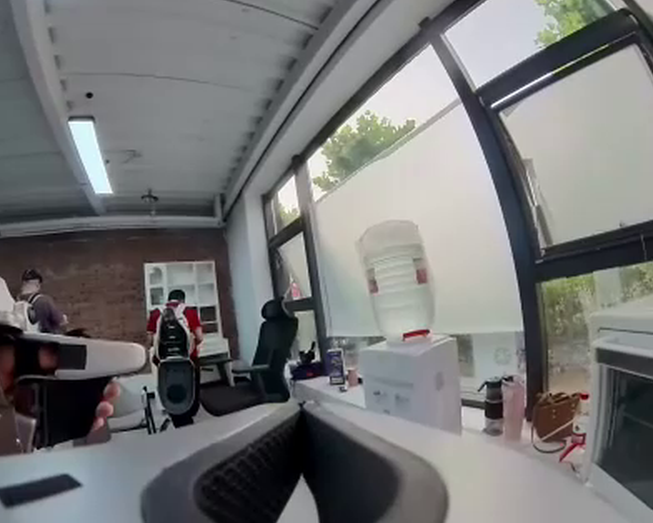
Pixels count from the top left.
[request] How far apart, point to point, are the point at (x=445, y=275) and the dispenser at (x=410, y=382) (m)? Format: JSON
[reply] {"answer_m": 0.75}
[request] Please determine how far apart the point at (x=255, y=338) and the point at (x=455, y=175) are. [m] Format: JSON
[reply] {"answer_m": 2.69}
[request] I need to know if the dispenser at (x=410, y=382) is closer than 0.37 m to the camera. Format: JSON
[reply] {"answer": false}
[request] what is distance of the point at (x=120, y=347) to the camera
[m] Format: JSON
[reply] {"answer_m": 0.16}
[request] The point at (x=255, y=338) is it farther from camera than the point at (x=312, y=387)? Format: JSON
[reply] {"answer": true}
